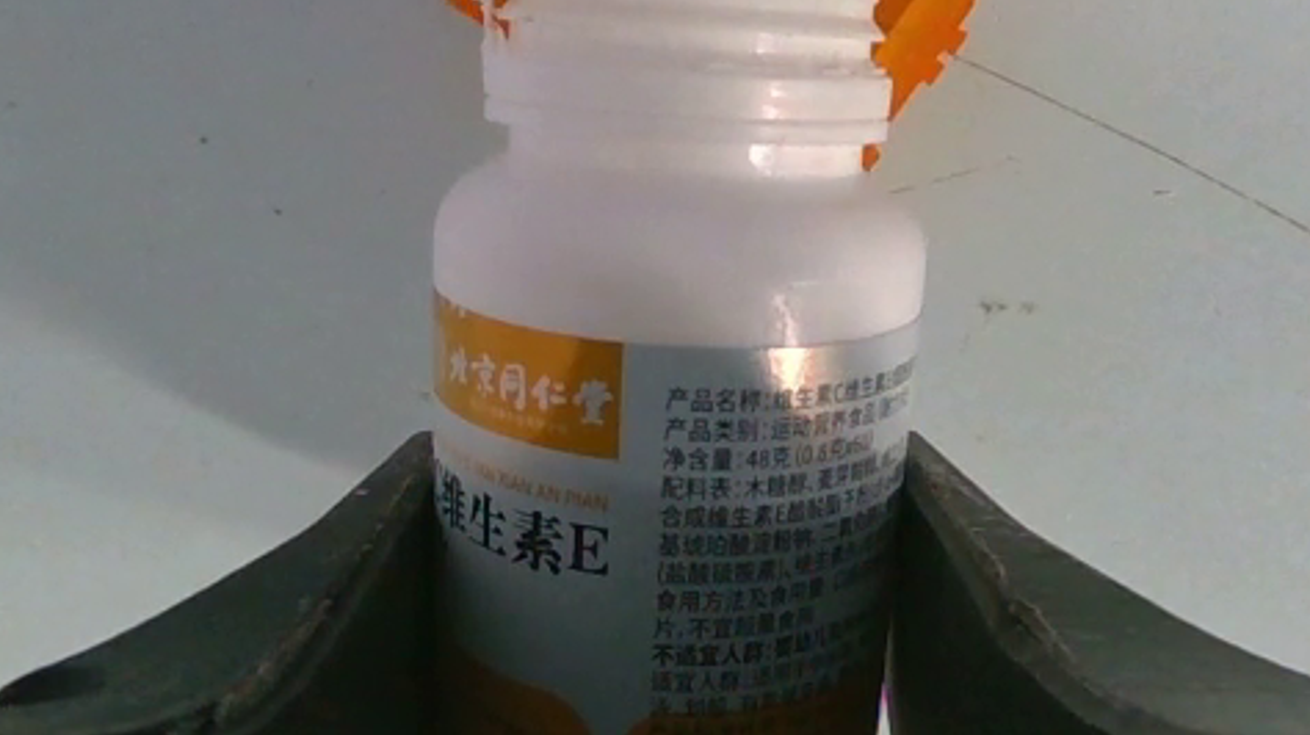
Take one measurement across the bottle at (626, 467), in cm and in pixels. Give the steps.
Real size ~ 4.4 cm
Opposite edges: (436, 467), (901, 469)
Size in the image = sqrt((901 - 436)**2 + (469 - 467)**2) = 465 px
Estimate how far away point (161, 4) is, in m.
0.170
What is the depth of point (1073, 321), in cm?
17.8
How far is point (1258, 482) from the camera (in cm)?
18.5
